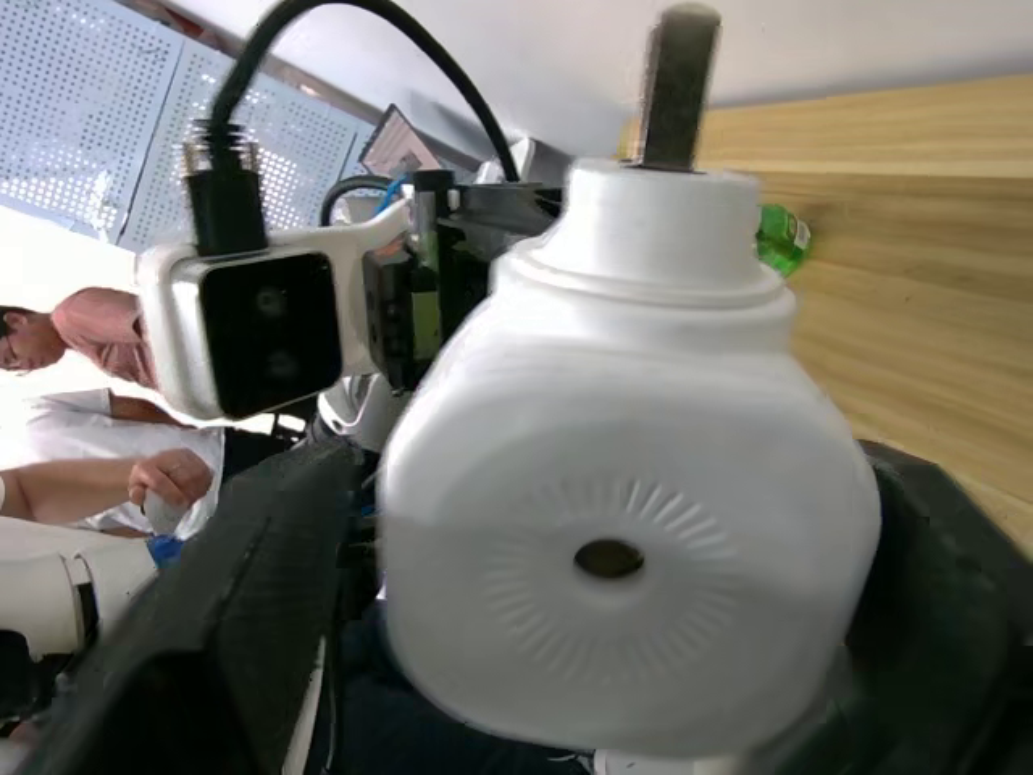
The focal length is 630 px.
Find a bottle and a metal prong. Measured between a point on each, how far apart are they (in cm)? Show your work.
Bottle: pixel (630, 504), depth ≈ 7.2 cm
Metal prong: pixel (683, 41), depth ≈ 7.0 cm
Offset across the image ≈ 5.3 cm
Depth offset = 7.2 - 7.0 = 0.2 cm
Distance = sqrt(offset across the image^2 + depth offset^2) = sqrt(5.3^2 + 0.2^2) = 5.3 cm
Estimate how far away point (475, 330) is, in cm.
7.7
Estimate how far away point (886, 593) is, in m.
0.074
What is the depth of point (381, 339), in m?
0.167
